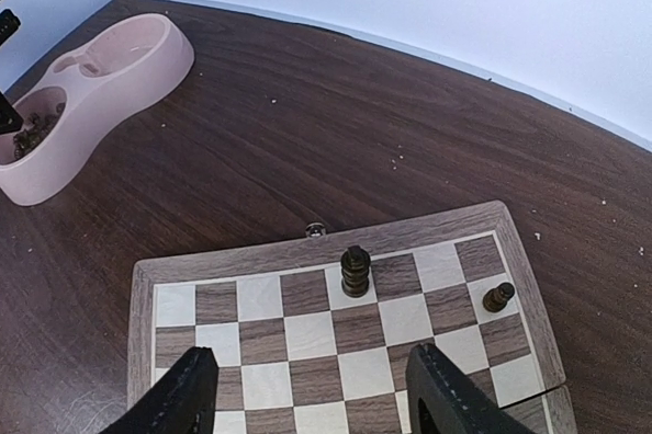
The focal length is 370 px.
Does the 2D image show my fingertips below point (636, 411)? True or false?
false

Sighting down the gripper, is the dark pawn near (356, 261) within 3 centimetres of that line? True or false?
false

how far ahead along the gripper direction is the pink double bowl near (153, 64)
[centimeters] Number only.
33.7

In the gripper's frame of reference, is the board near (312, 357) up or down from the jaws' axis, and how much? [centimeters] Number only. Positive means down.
10.5

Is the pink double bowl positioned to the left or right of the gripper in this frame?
left

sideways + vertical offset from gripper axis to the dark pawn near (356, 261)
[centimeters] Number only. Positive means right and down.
[2.5, 3.7]

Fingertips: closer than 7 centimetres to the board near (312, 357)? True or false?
false

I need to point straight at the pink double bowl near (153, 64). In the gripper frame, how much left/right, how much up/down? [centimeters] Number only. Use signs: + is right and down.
[-17.5, -4.0]

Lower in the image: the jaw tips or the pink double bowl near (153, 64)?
the jaw tips

